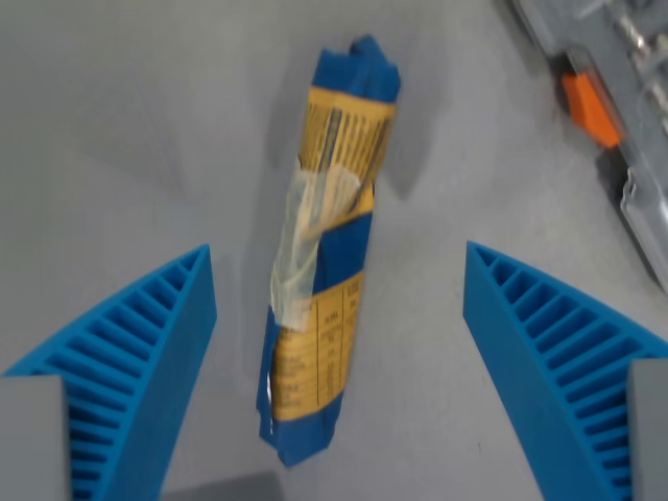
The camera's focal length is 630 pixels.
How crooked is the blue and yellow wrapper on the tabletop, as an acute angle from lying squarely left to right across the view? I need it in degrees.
82°.
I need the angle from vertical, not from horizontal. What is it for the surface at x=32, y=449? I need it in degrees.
37°.
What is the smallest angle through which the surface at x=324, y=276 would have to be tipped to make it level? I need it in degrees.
46°.
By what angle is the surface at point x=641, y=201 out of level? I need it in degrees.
49°.
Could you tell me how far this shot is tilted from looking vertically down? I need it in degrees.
20°.
